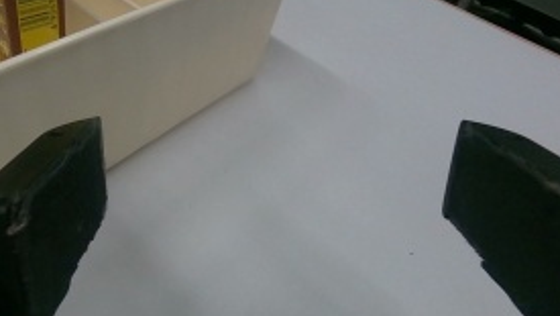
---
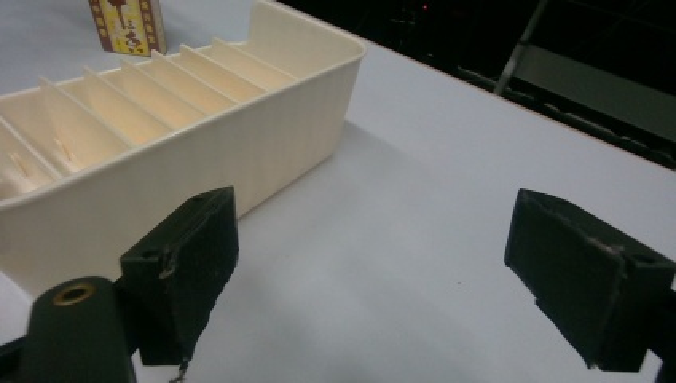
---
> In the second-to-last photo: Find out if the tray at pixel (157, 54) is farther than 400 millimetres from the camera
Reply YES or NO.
NO
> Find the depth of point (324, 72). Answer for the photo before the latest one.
321 millimetres.
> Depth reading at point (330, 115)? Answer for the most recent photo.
Approximately 240 millimetres.
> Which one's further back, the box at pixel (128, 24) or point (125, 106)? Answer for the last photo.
The box at pixel (128, 24) is farther.
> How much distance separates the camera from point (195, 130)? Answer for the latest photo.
146 millimetres or so.
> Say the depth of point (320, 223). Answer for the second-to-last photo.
Somewhere near 228 millimetres.
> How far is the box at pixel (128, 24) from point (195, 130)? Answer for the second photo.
Around 299 millimetres, point to point.
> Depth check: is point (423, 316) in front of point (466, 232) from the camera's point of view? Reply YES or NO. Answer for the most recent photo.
YES
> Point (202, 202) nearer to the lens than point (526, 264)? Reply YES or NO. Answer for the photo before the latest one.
NO
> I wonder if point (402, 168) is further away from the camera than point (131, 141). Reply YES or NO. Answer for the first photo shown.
YES
